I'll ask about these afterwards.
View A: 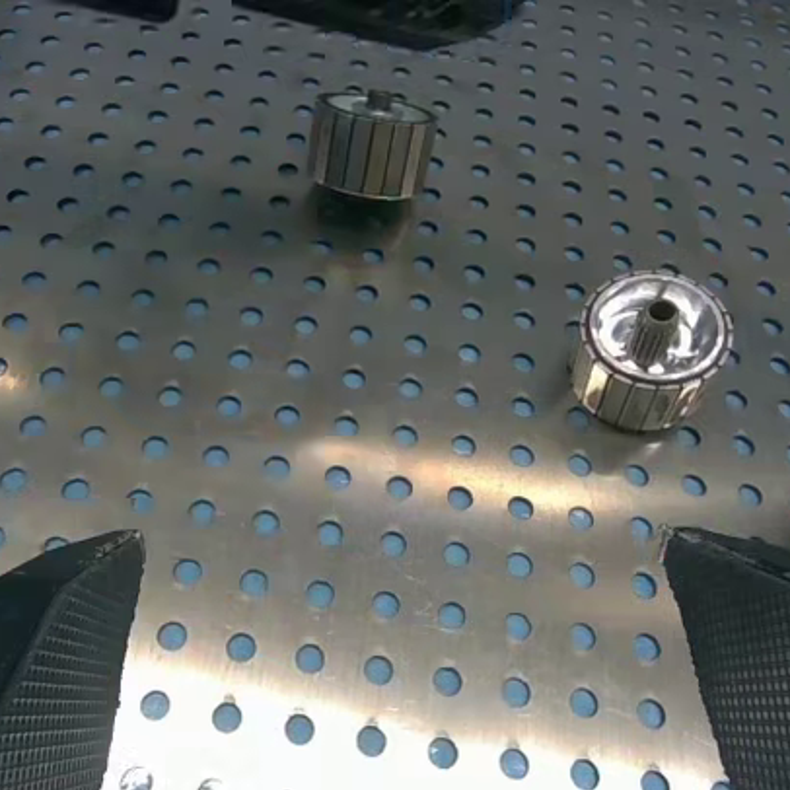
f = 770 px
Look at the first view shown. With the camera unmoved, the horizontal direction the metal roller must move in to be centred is left.
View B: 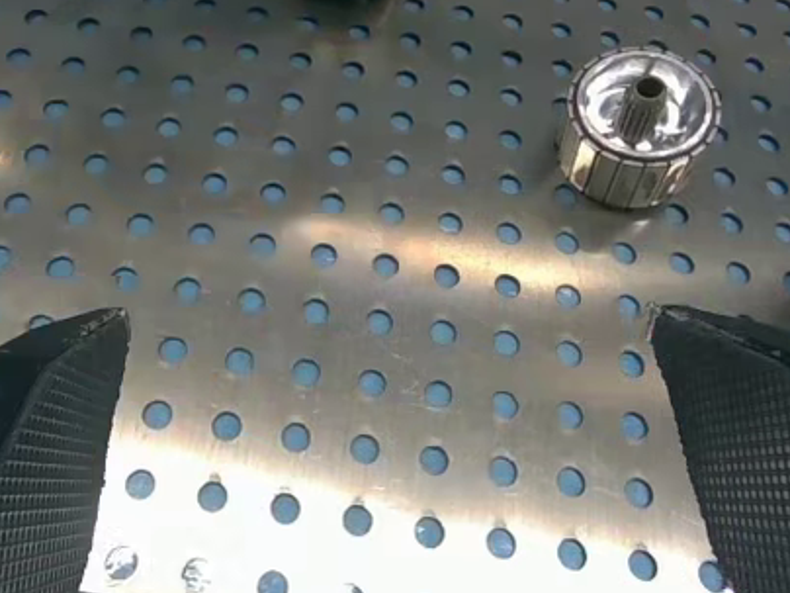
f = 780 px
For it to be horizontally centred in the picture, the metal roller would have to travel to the left.
